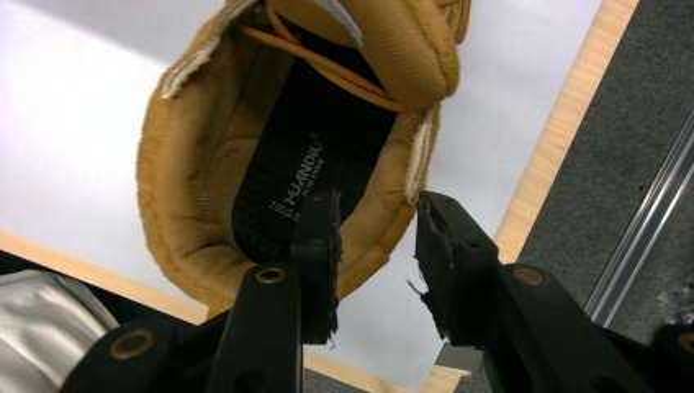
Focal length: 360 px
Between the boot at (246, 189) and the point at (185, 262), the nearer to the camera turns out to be the point at (185, 262).
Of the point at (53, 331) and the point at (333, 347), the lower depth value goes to the point at (333, 347).
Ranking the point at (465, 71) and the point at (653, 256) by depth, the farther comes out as the point at (653, 256).
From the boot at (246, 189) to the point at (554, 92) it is 229 millimetres.
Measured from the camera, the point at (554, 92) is 259 millimetres away.
